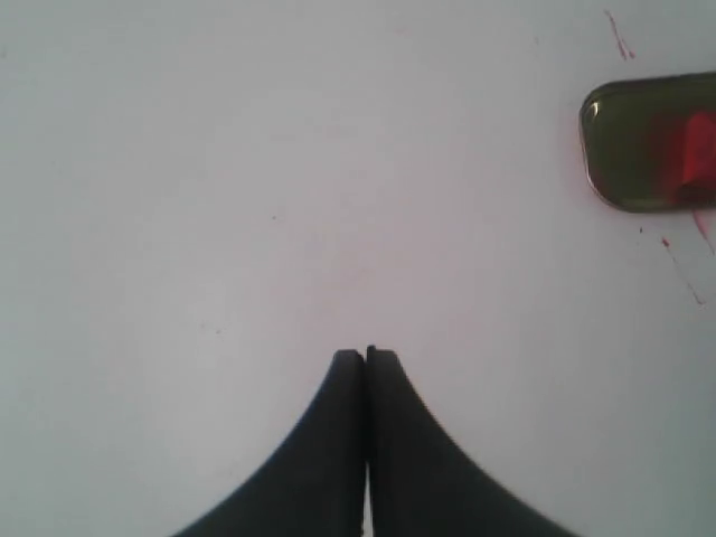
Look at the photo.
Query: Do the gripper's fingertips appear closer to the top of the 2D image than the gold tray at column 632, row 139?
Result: No.
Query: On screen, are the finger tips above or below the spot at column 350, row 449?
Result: In the image, the finger tips are above the spot at column 350, row 449.
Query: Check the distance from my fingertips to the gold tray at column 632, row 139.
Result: Looks like 29.1 cm.
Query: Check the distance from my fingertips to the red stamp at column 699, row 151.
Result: Looks like 30.8 cm.
